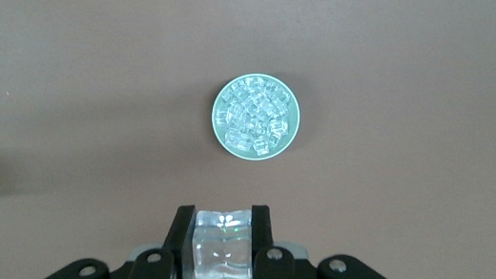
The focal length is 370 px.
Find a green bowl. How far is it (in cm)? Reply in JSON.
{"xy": [220, 104], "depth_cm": 57.4}
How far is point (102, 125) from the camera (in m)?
0.616
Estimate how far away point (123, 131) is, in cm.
61.8
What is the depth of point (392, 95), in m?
0.620
